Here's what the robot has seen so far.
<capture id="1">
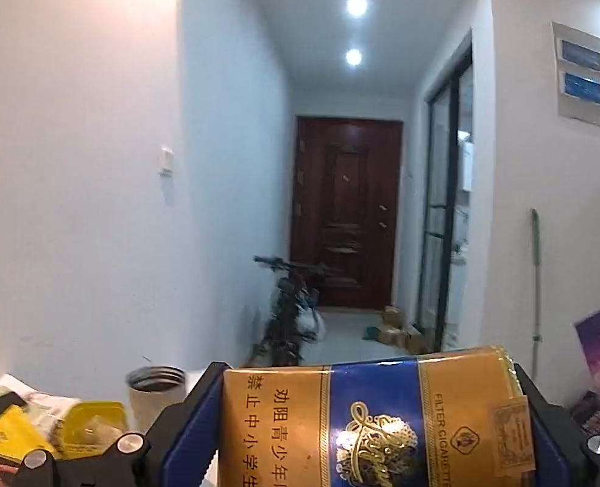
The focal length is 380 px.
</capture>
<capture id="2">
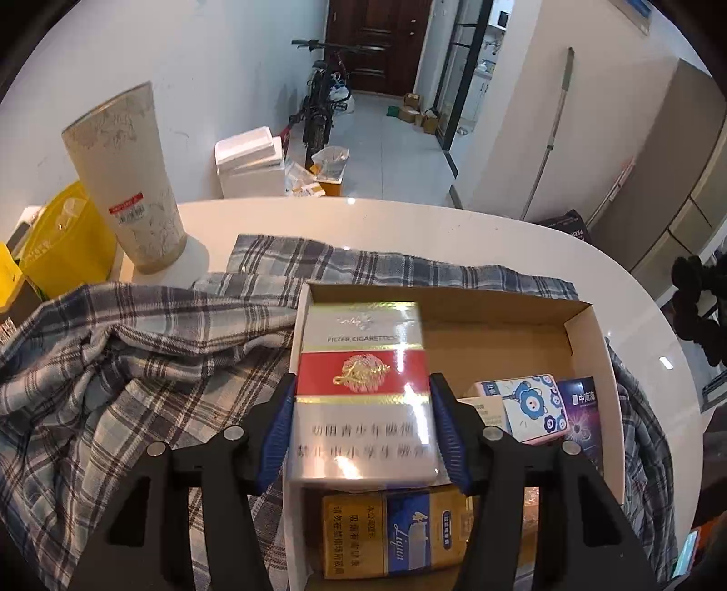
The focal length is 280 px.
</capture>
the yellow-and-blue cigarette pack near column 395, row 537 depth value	0.1 m
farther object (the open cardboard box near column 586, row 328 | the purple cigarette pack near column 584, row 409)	the open cardboard box
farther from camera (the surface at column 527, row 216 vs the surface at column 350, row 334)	the surface at column 527, row 216
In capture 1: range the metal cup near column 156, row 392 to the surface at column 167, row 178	1.1 m
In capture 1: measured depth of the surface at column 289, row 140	3.9 m
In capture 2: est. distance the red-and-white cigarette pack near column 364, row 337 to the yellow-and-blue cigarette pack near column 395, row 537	0.1 m
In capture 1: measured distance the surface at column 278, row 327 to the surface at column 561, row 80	2.2 m
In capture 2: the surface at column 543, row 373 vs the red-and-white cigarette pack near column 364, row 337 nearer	the red-and-white cigarette pack near column 364, row 337
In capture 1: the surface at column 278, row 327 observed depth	2.5 m
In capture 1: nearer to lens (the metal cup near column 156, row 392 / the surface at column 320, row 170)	the metal cup near column 156, row 392
